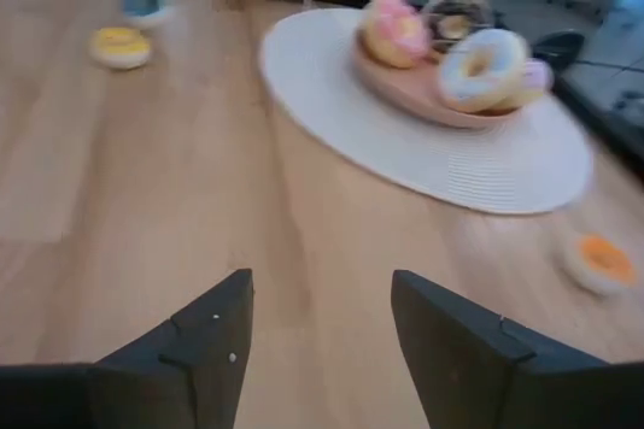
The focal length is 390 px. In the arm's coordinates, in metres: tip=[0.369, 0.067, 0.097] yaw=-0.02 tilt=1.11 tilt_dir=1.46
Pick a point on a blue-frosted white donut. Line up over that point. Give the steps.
Blue-frosted white donut: pixel (483, 64)
Where the gripper would land: (270, 409)
Error right in the image ≈ 0.180 m
Error up in the image ≈ 0.300 m
Image right, in the arm's axes = (cos(yaw), sin(yaw)) = (cos(-0.02), sin(-0.02)) = (1.000, -0.020)
Image up, in the arm's axes = (-sin(yaw), cos(yaw)) = (0.020, 1.000)
Move = error right × image right + error up × image up = 0.180 × (1.000, -0.020) + 0.300 × (0.020, 1.000) = (0.186, 0.296) m
Target = tip + move = (0.369, 0.067) + (0.186, 0.296) = (0.555, 0.363) m
Distance to move = √(0.186² + 0.296²) = 0.350 m
Lined up before the move (within 0.02 m)? 0.350 ≥ 0.02, so no
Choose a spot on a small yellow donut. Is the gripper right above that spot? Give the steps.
Small yellow donut: pixel (121, 48)
Where the gripper would land: (270, 409)
Error right in the image ≈ -0.145 m
Error up in the image ≈ 0.272 m
Image right, in the arm's axes = (cos(yaw), sin(yaw)) = (cos(-0.02), sin(-0.02)) = (1.000, -0.020)
Image up, in the arm's axes = (-sin(yaw), cos(yaw)) = (0.020, 1.000)
Move = error right × image right + error up × image up = -0.145 × (1.000, -0.020) + 0.272 × (0.020, 1.000) = (-0.140, 0.275) m
Target = tip + move = (0.369, 0.067) + (-0.140, 0.275) = (0.229, 0.342) m
Distance to move = √((-0.140)² + 0.275²) = 0.309 m
Lined up (within 0.02 m)? 0.309 ≥ 0.02, so no
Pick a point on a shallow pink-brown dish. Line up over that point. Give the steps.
Shallow pink-brown dish: pixel (408, 86)
Where the gripper would land: (270, 409)
Error right in the image ≈ 0.124 m
Error up in the image ≈ 0.311 m
Image right, in the arm's axes = (cos(yaw), sin(yaw)) = (cos(-0.02), sin(-0.02)) = (1.000, -0.020)
Image up, in the arm's axes = (-sin(yaw), cos(yaw)) = (0.020, 1.000)
Move = error right × image right + error up × image up = 0.124 × (1.000, -0.020) + 0.311 × (0.020, 1.000) = (0.130, 0.309) m
Target = tip + move = (0.369, 0.067) + (0.130, 0.309) = (0.499, 0.376) m
Distance to move = √(0.130² + 0.309²) = 0.335 m
Lined up before the move (within 0.02 m)? 0.335 ≥ 0.02, so no
